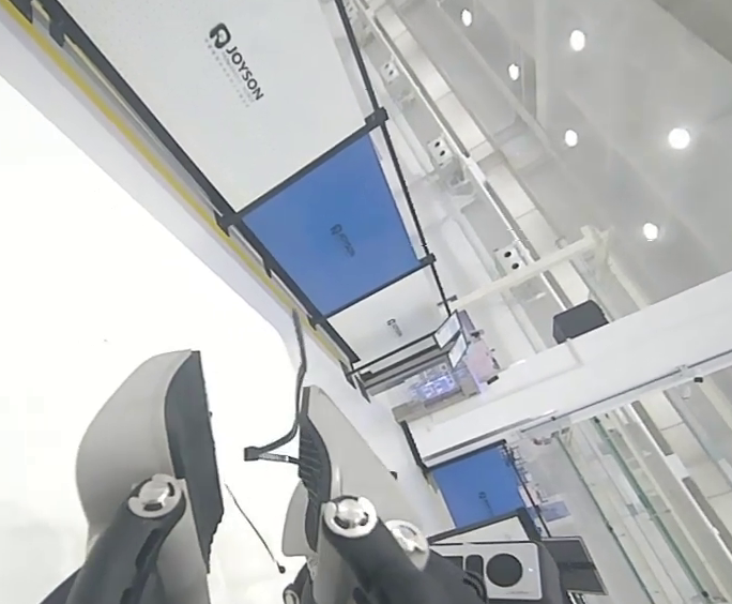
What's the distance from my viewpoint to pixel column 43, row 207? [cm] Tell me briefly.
Pixel column 43, row 207 appears at a camera distance of 34 cm.

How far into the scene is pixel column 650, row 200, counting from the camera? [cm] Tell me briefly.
Pixel column 650, row 200 has a depth from the camera of 417 cm.

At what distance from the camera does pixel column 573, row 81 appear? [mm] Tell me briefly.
In this image, the depth of pixel column 573, row 81 is roughly 4512 mm.

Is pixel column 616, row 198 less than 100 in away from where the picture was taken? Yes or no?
no

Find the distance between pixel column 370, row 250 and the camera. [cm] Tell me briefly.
Seen from the camera, pixel column 370, row 250 lies at a depth of 311 cm.

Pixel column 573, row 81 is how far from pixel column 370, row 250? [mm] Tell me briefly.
The distance from pixel column 370, row 250 to pixel column 573, row 81 is 2466 mm.

